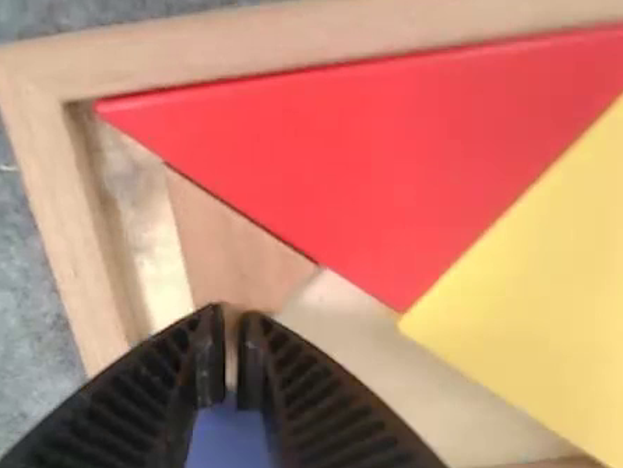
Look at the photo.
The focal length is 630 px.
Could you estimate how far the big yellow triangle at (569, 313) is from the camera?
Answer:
137 mm, roughly.
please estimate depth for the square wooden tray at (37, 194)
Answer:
Close to 112 mm.
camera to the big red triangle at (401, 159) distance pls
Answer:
Approximately 119 mm.
